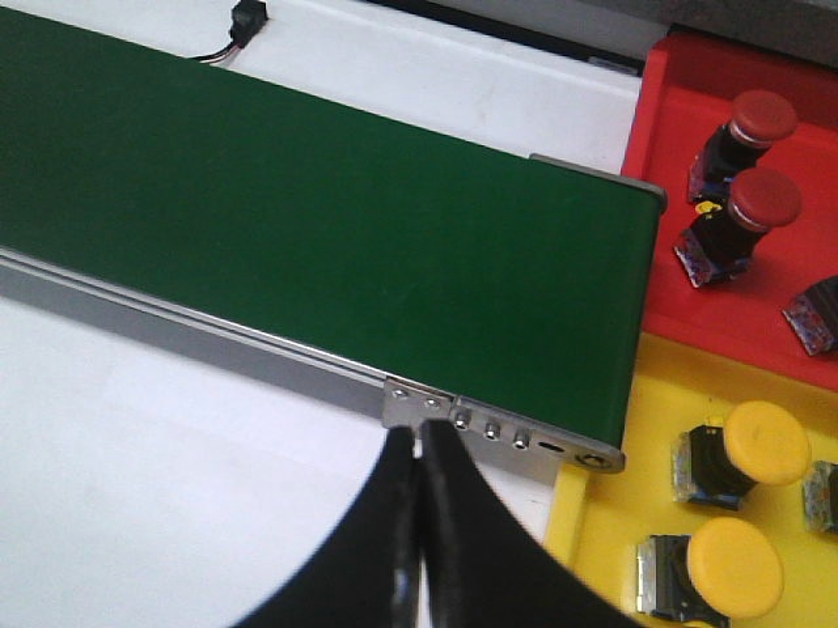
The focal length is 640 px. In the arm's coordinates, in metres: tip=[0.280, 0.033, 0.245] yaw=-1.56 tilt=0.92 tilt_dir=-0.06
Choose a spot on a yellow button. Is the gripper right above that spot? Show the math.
Yellow button: at (735, 565)
Going straight down, the gripper lands at: (390, 618)
Offset right in the picture ≈ 0.134 m
Offset up in the picture ≈ 0.011 m
Picture right, in the arm's axes = (cos(yaw), sin(yaw)) = (cos(-1.56), sin(-1.56)) = (0.011, -1.000)
Picture up, in the arm's axes = (-sin(yaw), cos(yaw)) = (1.000, 0.011)
Move = offset right × picture right + offset up × picture up = 0.134 × (0.011, -1.000) + 0.011 × (1.000, 0.011) = (0.012, -0.134) m
Goal = tip + move = (0.280, 0.033) + (0.012, -0.134) = (0.292, -0.101) m
Distance to move = √(0.012² + (-0.134)²) = 0.135 m
Lined up (within 0.02 m)? 0.135 ≥ 0.02, so no
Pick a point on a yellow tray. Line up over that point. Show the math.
Yellow tray: at (604, 516)
Going straight down, the gripper lands at: (390, 618)
Offset right in the picture ≈ 0.112 m
Offset up in the picture ≈ 0.048 m
Picture right, in the arm's axes = (cos(yaw), sin(yaw)) = (cos(-1.56), sin(-1.56)) = (0.011, -1.000)
Picture up, in the arm's axes = (-sin(yaw), cos(yaw)) = (1.000, 0.011)
Move = offset right × picture right + offset up × picture up = 0.112 × (0.011, -1.000) + 0.048 × (1.000, 0.011) = (0.049, -0.111) m
Goal = tip + move = (0.280, 0.033) + (0.049, -0.111) = (0.329, -0.078) m
Distance to move = √(0.049² + (-0.111)²) = 0.121 m
Lined up already (within 0.02 m)? 0.121 ≥ 0.02, so no
